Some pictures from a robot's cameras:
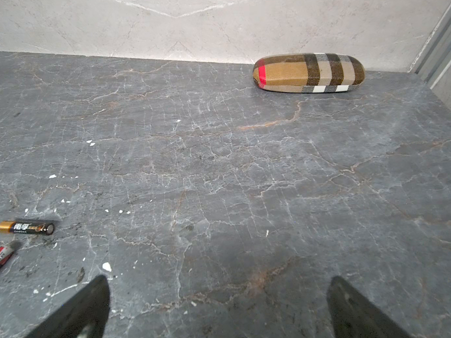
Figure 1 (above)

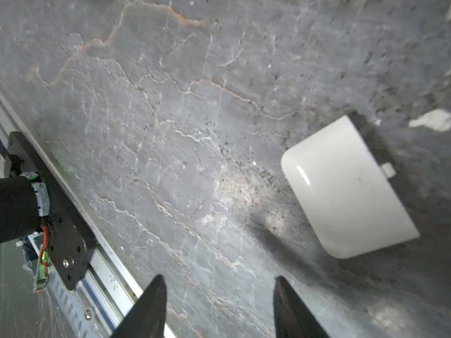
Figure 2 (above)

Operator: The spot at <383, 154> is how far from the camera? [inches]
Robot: About 3.9 inches.
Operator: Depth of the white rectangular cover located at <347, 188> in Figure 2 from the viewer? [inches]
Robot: About 3.7 inches.
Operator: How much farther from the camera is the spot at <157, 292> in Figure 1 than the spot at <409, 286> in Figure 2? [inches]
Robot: 2.7 inches.
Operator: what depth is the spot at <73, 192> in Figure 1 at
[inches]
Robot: About 8.6 inches.
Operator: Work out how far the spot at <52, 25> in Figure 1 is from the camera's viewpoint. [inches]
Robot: About 15.7 inches.
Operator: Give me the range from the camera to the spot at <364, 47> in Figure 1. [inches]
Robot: About 15.4 inches.
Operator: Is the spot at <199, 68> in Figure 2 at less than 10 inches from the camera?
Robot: Yep.
